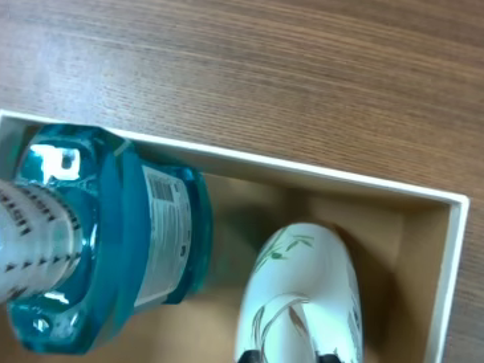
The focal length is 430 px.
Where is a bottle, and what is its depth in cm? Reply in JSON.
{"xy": [74, 243], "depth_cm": 12.1}
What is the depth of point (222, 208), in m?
0.26
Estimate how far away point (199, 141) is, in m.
0.27
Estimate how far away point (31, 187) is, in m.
0.11
